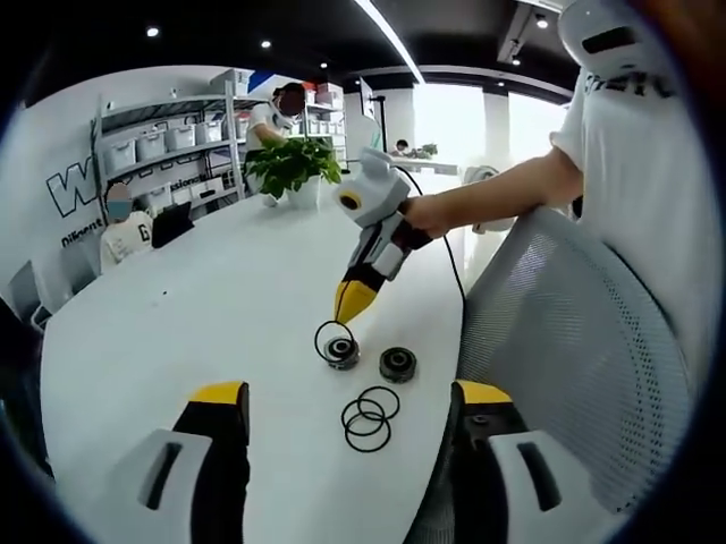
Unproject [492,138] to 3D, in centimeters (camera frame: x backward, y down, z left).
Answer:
(-424.3, -317.2, -312.1)

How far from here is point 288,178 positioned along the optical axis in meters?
0.822

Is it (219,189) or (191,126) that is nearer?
(191,126)

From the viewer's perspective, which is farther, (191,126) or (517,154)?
(517,154)

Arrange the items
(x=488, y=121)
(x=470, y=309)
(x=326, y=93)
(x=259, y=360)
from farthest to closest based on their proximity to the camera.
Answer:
(x=488, y=121) > (x=326, y=93) > (x=470, y=309) > (x=259, y=360)

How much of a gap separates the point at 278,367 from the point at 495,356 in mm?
261

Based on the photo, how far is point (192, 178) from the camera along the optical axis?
2224mm

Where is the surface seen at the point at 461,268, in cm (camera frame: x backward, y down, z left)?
(-45.8, -1.6, -21.0)

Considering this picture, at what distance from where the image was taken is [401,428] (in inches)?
7.82

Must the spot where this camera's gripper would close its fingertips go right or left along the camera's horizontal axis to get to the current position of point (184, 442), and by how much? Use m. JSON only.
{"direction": "left", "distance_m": 0.061}

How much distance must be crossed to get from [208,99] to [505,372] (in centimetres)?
288.8

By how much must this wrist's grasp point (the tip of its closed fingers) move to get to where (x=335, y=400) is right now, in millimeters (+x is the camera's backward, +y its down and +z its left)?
(-116, 75, 28)

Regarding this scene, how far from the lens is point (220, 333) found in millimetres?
320

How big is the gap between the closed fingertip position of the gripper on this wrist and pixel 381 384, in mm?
149

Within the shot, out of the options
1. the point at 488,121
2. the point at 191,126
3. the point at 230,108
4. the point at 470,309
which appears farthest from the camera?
the point at 488,121

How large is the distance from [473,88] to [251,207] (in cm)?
588.1

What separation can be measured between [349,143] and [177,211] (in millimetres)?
5281

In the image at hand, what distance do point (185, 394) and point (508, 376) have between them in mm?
381

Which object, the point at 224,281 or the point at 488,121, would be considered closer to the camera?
the point at 224,281

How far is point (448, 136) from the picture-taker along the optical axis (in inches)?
180.63

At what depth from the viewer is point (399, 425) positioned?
0.662 ft

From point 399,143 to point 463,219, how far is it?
509.9 cm

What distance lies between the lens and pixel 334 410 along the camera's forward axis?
220mm

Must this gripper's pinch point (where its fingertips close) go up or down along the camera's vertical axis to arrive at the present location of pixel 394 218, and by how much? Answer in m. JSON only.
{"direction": "up", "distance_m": 0.121}

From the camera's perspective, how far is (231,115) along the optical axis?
6.192 feet

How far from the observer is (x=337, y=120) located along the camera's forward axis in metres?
4.230

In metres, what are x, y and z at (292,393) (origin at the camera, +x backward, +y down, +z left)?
(-0.239, 0.133, 0.074)
